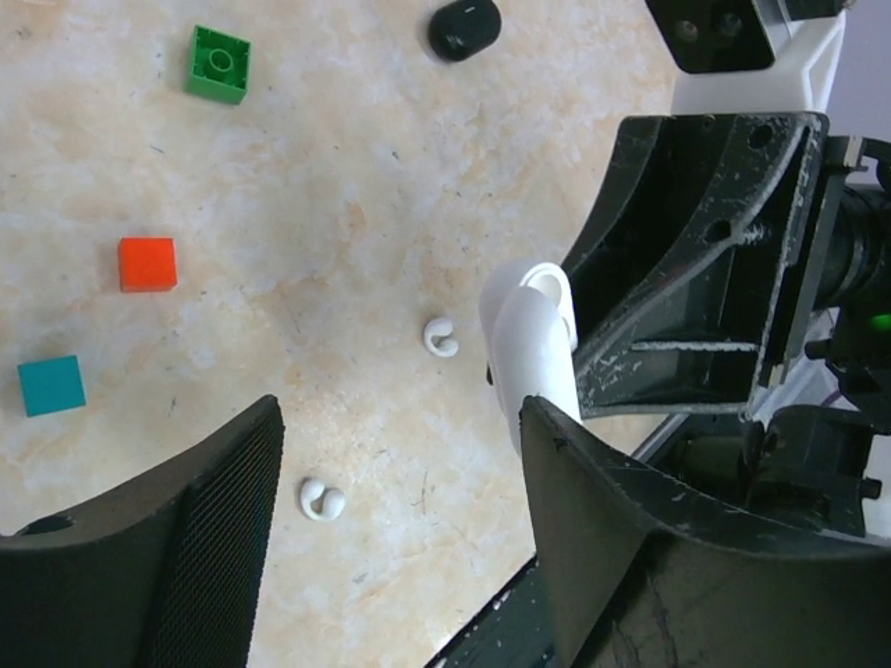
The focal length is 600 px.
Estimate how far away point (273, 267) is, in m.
0.367
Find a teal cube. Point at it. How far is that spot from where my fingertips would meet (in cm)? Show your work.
Where the fingertips would meet: pixel (402, 412), depth ~ 14.9 cm
Teal cube: pixel (50, 376), depth ~ 28.1 cm
Forward = object depth - fingertip depth = 28.1 - 14.9 = 13.2 cm
Right of the fingertips ~ -16.5 cm
Down from the fingertips ~ 0.1 cm
Total distance = sqrt(forward**2 + right**2 + down**2) = sqrt(13.2**2 + (-16.5)**2 + 0.1**2) = 21.1 cm
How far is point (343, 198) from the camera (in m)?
0.395
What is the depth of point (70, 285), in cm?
31.1
